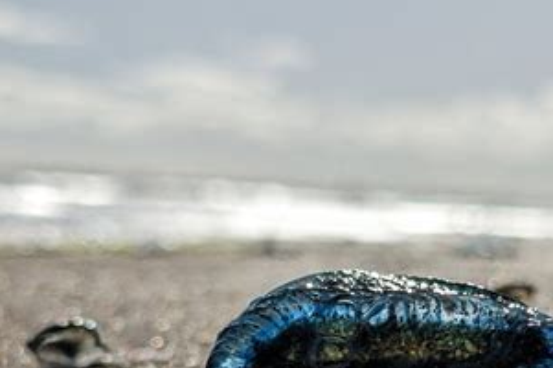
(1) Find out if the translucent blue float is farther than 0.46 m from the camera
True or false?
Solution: False
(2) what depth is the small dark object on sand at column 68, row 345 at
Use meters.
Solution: 0.334 m, roughly.
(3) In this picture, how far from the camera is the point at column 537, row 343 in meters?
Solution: It's about 0.253 m away.
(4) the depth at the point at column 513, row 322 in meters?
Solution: 0.255 m.
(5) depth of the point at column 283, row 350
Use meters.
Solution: The depth is 0.253 m.
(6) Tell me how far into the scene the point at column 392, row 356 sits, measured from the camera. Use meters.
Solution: Around 0.252 m.
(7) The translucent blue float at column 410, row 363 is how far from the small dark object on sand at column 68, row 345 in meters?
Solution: About 0.100 m apart.
